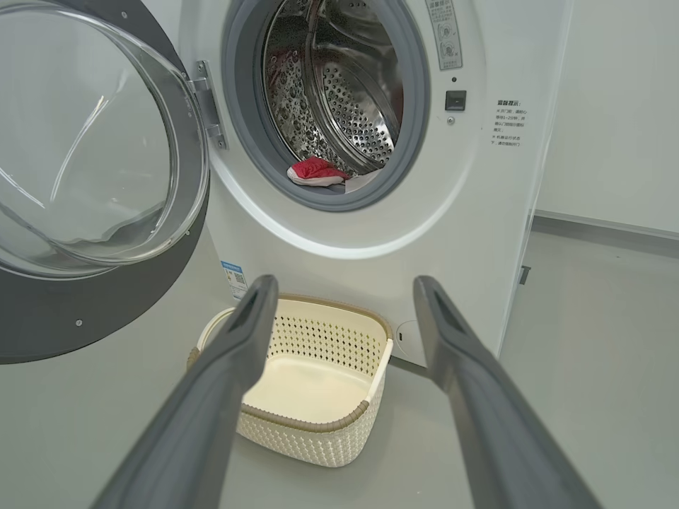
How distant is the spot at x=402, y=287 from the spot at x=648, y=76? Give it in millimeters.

681 millimetres

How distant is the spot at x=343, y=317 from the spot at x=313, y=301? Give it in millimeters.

58 millimetres

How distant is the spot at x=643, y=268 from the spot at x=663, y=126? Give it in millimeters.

319 millimetres

